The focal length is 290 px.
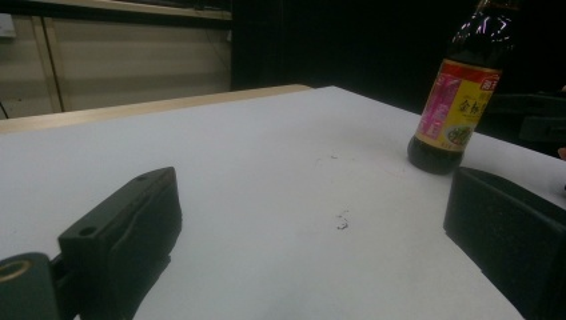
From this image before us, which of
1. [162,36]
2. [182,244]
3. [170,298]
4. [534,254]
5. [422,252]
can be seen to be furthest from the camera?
[162,36]

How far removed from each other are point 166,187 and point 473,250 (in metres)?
0.09

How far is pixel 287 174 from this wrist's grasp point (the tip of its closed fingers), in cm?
19.9

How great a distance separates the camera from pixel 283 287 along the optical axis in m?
0.19

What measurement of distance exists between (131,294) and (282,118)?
1.339 feet

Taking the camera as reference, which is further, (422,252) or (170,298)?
(422,252)

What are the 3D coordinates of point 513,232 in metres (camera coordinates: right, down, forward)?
(0.055, 0.017, 0.069)

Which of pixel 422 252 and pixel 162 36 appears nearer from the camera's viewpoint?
pixel 422 252

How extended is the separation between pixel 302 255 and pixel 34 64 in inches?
57.42

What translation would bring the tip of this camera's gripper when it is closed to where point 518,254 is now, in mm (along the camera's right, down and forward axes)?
(45, 14, -47)

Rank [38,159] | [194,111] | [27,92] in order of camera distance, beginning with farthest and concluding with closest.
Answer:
1. [27,92]
2. [194,111]
3. [38,159]

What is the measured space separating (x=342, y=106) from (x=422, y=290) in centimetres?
42.0

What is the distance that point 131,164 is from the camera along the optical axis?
0.935 feet

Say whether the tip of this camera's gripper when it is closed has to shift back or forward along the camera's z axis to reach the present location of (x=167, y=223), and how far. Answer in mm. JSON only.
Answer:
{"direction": "back", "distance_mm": 28}

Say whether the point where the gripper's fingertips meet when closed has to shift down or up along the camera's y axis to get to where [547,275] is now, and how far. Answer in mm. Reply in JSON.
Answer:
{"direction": "down", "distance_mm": 17}

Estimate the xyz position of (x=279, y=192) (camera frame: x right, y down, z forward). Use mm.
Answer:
(-3, 31, 280)

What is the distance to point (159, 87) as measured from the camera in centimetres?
161.0

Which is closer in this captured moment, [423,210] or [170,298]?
[170,298]

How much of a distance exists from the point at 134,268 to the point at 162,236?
15mm

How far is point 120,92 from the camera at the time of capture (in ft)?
4.81

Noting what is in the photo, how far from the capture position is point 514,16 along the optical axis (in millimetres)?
284

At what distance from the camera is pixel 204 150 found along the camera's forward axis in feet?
1.09

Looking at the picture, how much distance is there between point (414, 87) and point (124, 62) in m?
1.32

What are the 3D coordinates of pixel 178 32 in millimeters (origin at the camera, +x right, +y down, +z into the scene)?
(-567, -690, 1556)

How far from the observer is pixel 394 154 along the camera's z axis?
0.40 meters

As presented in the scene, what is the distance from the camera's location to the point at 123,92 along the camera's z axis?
1.47 metres

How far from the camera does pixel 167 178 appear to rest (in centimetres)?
8.8
